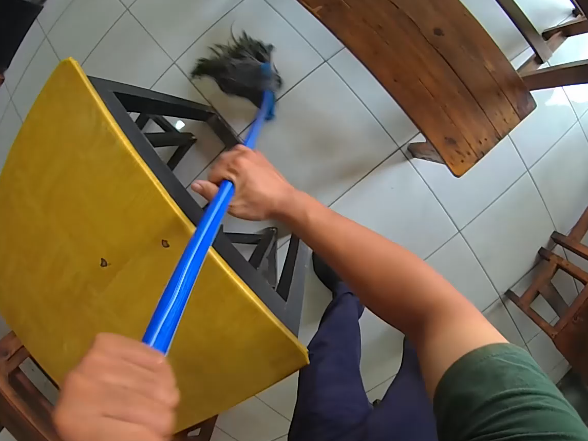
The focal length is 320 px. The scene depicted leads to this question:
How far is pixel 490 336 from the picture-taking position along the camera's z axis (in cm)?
25.3

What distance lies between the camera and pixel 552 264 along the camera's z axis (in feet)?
3.210

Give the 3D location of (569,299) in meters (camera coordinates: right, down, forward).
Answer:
(1.461, 0.417, 1.164)

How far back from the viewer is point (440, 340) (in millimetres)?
263

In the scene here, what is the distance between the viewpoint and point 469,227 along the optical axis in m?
1.119

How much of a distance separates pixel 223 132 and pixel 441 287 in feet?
3.079

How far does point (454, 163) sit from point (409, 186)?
0.449 m

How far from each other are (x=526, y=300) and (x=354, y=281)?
1.143m

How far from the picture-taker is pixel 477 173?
1.048 meters

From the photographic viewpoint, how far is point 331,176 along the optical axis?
1.100m

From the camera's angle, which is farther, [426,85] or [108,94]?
[426,85]

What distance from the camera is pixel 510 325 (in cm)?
118.0

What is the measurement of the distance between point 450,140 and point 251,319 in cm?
57.4

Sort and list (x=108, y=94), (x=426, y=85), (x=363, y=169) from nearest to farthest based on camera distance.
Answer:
(x=108, y=94) < (x=426, y=85) < (x=363, y=169)

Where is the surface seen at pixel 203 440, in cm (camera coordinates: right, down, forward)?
(-43.7, 97.8, 112.6)

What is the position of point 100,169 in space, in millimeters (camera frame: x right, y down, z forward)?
(-270, -71, 375)

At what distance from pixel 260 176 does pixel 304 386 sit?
1.933 ft

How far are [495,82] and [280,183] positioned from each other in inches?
23.77

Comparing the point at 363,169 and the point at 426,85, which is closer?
the point at 426,85

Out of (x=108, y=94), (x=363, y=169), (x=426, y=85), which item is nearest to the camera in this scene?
(x=108, y=94)

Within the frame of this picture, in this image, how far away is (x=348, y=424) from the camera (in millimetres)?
537

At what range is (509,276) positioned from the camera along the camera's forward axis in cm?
116.3
